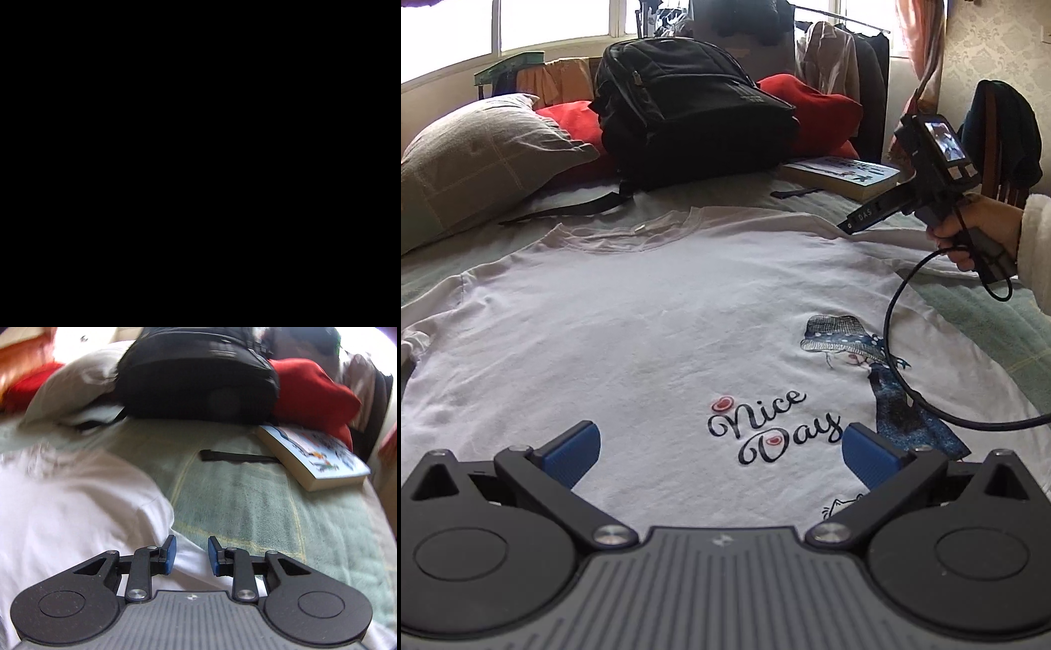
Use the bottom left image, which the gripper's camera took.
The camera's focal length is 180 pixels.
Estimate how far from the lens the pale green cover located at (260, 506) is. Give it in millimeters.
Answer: around 211 mm
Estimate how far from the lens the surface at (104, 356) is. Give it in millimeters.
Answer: around 428 mm
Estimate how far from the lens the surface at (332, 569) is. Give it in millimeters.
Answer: around 150 mm
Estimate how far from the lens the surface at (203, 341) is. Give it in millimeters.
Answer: around 252 mm
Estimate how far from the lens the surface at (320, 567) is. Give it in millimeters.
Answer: around 153 mm
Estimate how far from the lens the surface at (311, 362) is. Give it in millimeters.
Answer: around 401 mm
